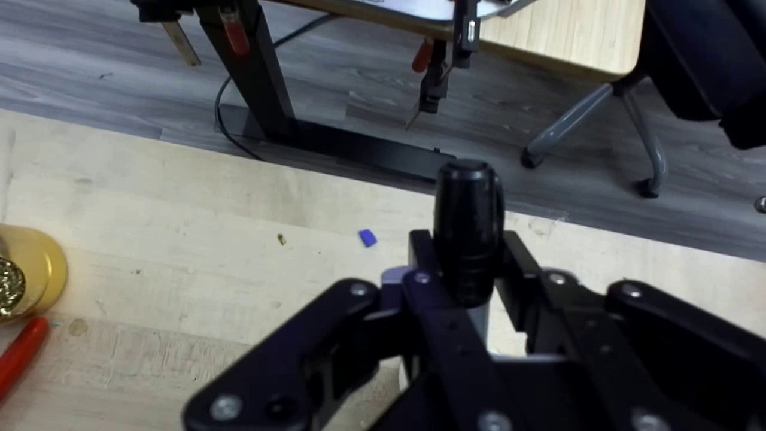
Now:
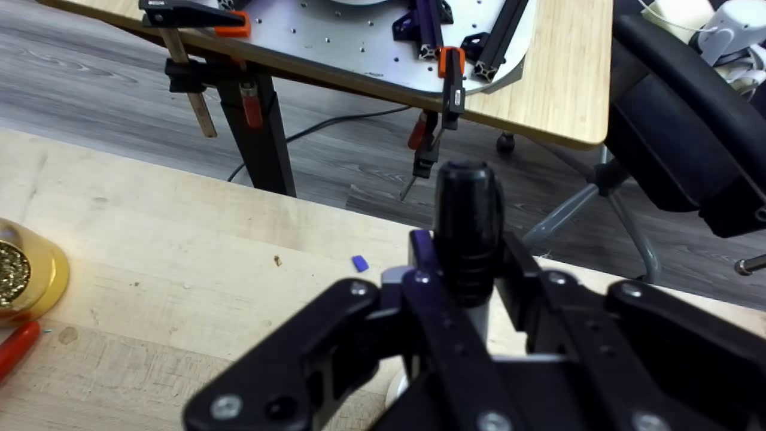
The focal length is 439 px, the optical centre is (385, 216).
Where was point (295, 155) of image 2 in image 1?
[287, 61]
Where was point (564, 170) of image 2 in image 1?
hidden
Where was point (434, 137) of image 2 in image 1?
[443, 71]
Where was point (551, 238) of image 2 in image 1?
[559, 143]
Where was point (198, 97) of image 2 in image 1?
[174, 26]
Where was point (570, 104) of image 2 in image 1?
[598, 26]
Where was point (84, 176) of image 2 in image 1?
[61, 155]
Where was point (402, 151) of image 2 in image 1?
[404, 51]
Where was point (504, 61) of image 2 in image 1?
out of view
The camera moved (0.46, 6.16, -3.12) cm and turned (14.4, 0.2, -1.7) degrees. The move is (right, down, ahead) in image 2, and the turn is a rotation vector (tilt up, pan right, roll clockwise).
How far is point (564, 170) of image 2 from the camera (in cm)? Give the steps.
In image 1: hidden, so can't triangulate
Depth ~ 148.1 cm
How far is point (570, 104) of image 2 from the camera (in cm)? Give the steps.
In image 1: (598, 26)
Lens distortion: small
With the camera's turn undone = (598, 26) rotated by (-14.4, -0.2, 1.7) degrees = (585, 152)
Disparity in y = 152 - 104 = 48 px
Pixels from centre = 152 - 216 = -64 px
Depth = (focal length * move down - pixels from centre * move ahead) / disparity = (439 * 6.16 - (-64) * (-3.12)) / 48 = (2704.24 - 199.68) / 48 = 2504.56 / 48 = 52.2 cm
